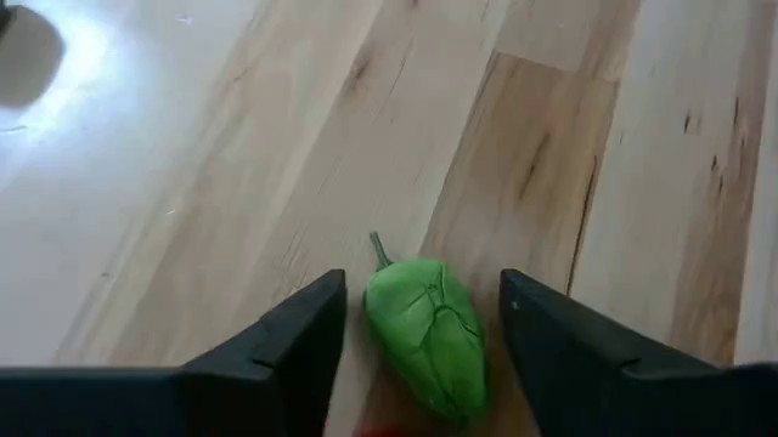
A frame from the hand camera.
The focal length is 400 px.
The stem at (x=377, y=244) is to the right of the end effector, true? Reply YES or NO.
NO.
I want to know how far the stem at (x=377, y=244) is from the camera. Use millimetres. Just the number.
116
